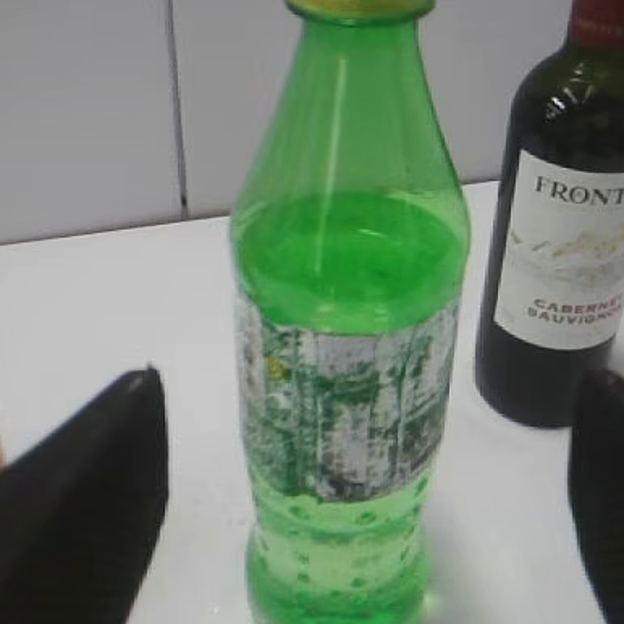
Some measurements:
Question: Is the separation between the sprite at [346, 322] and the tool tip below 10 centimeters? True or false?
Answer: True

